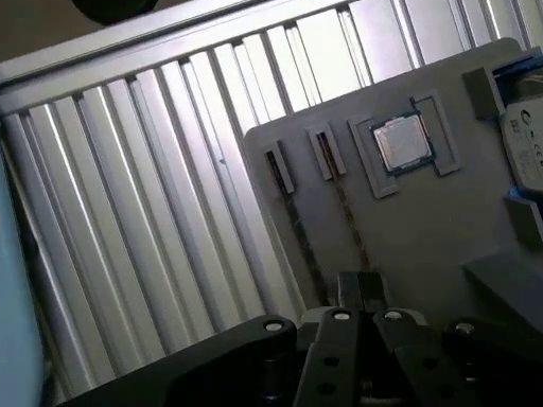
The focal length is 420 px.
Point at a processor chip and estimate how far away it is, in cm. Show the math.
Position in the image: (401, 138)
Opposite edges: (394, 118), (412, 168)
Span in pixels = √((412 - 394)² + (168 - 118)²) = 53 px
Real span ≈ 3.6 cm
Distance from the camera = focal length · real span / span in pixels = 420 · 3.6 / 53 = 28.5 cm
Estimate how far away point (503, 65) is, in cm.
26.0
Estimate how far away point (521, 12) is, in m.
0.302
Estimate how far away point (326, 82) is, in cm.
30.1
